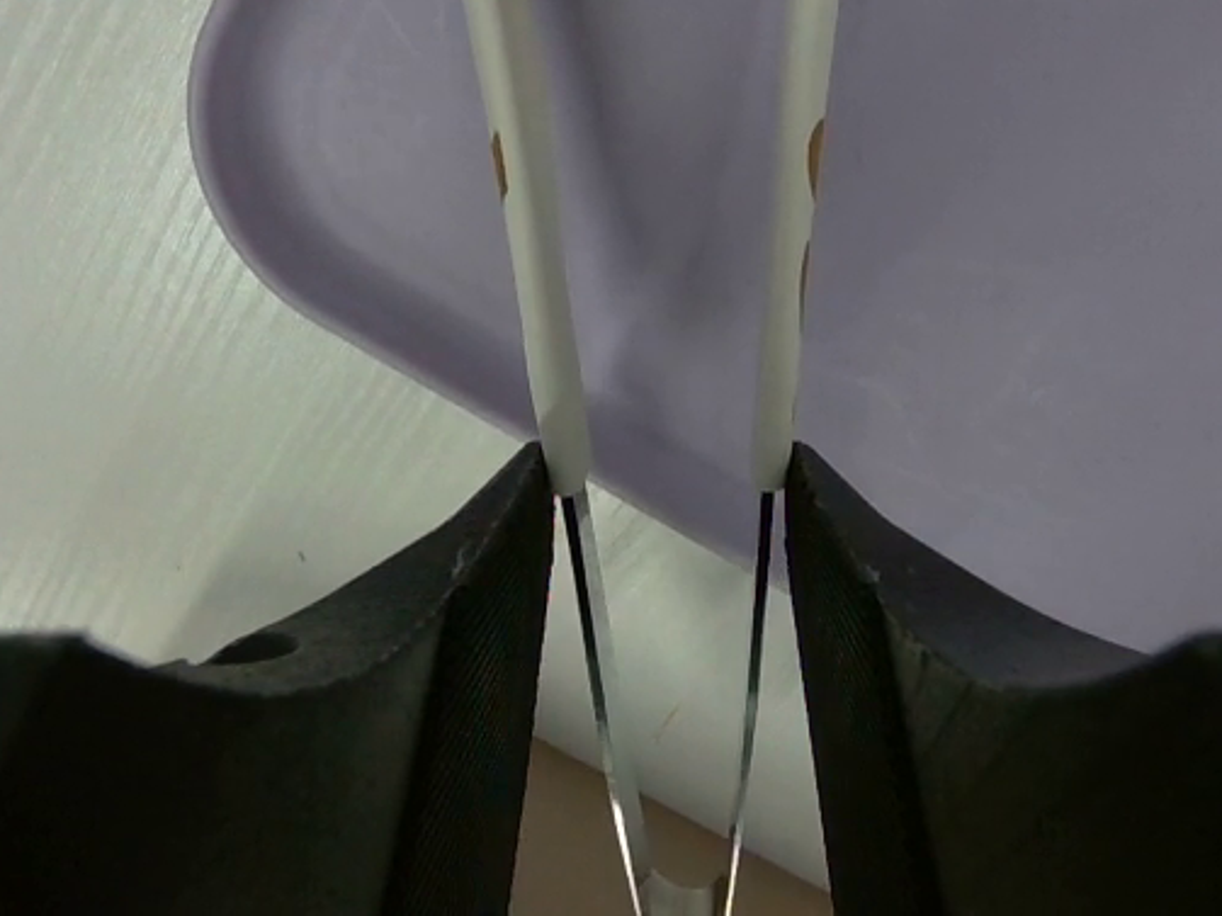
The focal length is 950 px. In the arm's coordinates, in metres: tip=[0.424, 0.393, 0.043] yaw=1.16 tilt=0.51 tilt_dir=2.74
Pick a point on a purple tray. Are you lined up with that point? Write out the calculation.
Purple tray: at (1133, 314)
Spot straight below the gripper: (668, 400)
Error right in the picture ≈ 0.081 m
Error up in the picture ≈ 0.016 m
Picture right, in the arm's axes = (cos(yaw), sin(yaw)) = (cos(1.16), sin(1.16)) = (0.399, 0.917)
Picture up, in the arm's axes = (-sin(yaw), cos(yaw)) = (-0.917, 0.399)
Move = error right * picture right + error up * picture up = 0.081 * (0.399, 0.917) + 0.016 * (-0.917, 0.399) = (0.018, 0.081) m
Goal = tip + move = (0.424, 0.393) + (0.018, 0.081) = (0.442, 0.474) m
Length of the move = sqrt(0.018^2 + 0.081^2) = 0.083 m
Lined up (within 0.02 m)? 0.083 >= 0.02, so no
